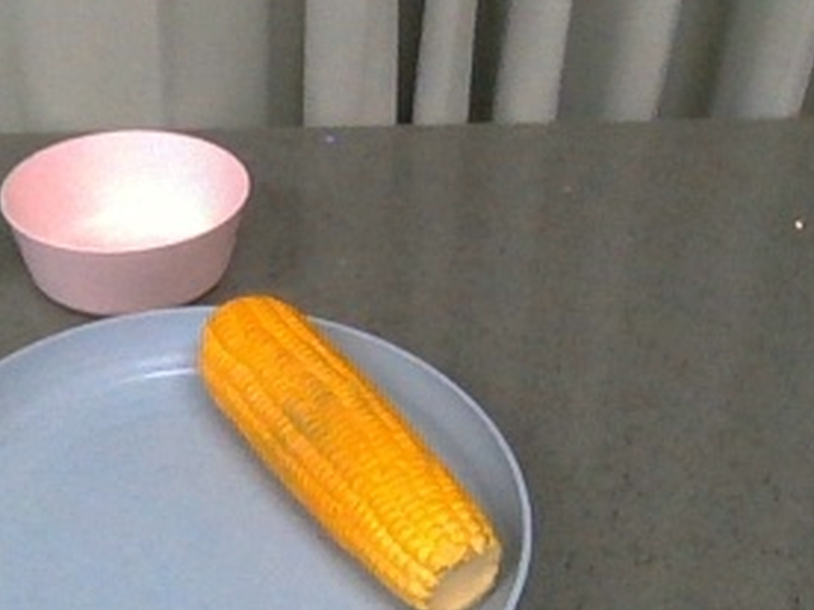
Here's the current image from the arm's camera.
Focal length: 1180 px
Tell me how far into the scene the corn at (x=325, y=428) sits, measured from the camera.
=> 417 mm
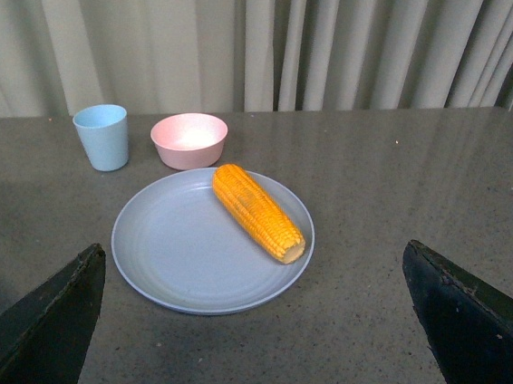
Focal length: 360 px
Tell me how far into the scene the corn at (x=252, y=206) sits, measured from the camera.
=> 413 mm
